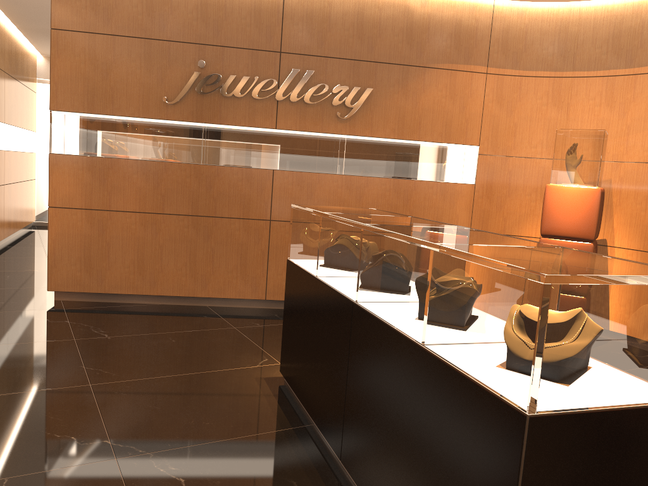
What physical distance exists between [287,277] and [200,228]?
7.04 feet

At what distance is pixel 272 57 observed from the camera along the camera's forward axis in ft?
18.1

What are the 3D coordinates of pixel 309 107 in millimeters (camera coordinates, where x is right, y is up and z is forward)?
(-143, 1363, 5637)

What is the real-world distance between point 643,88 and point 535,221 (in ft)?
5.22

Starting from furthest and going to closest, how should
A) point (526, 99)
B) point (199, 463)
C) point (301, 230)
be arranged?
point (526, 99) → point (301, 230) → point (199, 463)

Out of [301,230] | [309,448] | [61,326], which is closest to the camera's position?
[309,448]

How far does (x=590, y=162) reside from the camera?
4.95m

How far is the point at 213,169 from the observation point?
5588 mm

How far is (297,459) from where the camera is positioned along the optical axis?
284 cm

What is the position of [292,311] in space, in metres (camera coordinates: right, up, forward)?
(-0.20, -0.44, 3.64)

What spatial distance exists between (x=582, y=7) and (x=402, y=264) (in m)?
4.78

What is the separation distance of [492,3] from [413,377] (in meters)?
4.92

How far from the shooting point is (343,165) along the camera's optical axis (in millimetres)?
5762

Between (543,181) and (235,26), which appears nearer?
(235,26)

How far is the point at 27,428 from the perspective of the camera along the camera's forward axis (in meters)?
2.96

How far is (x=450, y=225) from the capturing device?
287cm

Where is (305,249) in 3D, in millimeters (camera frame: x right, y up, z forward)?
(-114, -37, 3437)

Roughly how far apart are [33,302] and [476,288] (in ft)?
16.4

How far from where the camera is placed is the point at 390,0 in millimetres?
5606

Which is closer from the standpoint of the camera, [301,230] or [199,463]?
[199,463]

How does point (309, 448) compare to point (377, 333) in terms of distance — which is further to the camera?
point (309, 448)

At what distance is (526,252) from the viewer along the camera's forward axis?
1.89 m

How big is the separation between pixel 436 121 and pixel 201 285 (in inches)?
116
